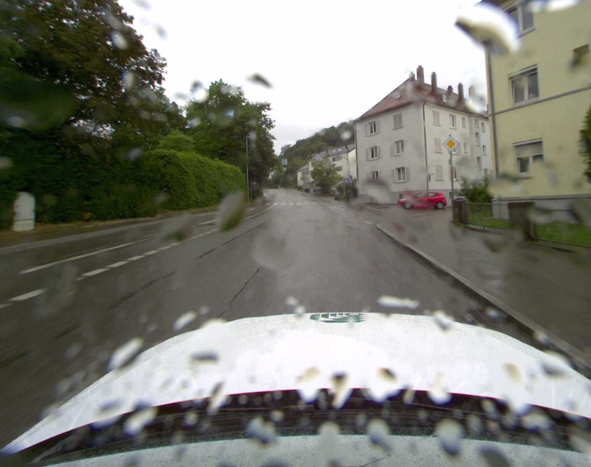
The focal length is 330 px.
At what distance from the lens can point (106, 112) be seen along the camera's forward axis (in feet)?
45.1

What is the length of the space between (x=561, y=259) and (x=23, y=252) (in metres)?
12.8

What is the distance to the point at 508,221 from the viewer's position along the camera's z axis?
7853mm

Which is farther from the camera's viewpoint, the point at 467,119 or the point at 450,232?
the point at 467,119

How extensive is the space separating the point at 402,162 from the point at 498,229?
25.0 meters

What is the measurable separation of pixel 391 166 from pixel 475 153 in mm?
10091

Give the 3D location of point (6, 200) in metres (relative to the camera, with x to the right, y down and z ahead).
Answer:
(-9.20, -1.15, 11.70)

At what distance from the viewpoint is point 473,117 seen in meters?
32.8

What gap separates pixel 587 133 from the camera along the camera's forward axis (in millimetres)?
6793

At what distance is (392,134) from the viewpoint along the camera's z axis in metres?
32.4

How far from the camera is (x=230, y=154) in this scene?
40.2m

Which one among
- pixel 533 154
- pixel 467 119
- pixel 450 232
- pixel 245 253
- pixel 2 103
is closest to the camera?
pixel 245 253

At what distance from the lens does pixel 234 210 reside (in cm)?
2814

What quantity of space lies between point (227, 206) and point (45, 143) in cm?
1716

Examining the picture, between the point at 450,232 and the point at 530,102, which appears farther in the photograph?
the point at 530,102

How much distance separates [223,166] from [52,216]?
18534 mm

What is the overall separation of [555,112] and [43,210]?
19.1 meters

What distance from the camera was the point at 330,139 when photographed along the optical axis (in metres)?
38.7

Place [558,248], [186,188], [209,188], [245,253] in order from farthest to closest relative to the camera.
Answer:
[209,188]
[186,188]
[245,253]
[558,248]

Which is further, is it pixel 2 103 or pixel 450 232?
pixel 2 103

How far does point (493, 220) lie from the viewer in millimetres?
10212

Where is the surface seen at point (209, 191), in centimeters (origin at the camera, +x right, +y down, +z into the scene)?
(-683, -350, 2755)

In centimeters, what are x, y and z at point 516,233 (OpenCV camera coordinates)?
(535, 1, 750)
